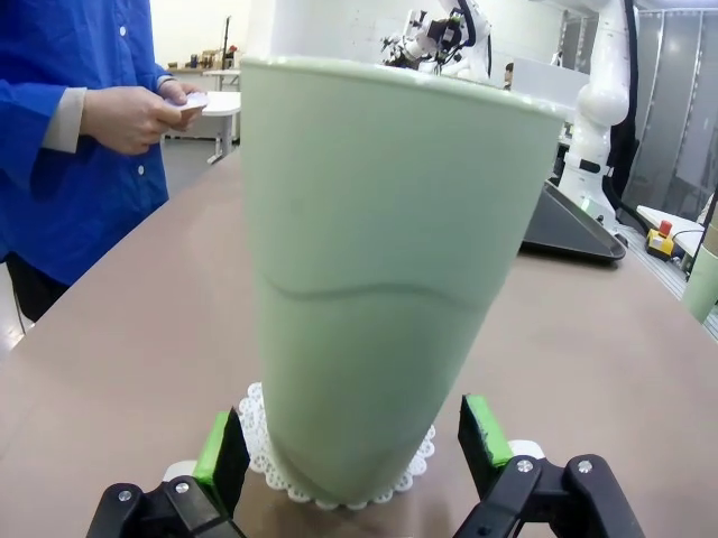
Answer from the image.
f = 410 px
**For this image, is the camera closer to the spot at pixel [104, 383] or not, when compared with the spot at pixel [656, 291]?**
yes

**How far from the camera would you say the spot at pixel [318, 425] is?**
11.4 cm

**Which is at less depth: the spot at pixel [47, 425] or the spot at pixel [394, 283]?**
the spot at pixel [394, 283]

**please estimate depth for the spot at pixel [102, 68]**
39.8 cm

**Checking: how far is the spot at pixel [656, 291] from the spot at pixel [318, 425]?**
44.2 cm

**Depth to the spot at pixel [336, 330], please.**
9.0 cm

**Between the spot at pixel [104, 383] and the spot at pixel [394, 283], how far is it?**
18.3 cm

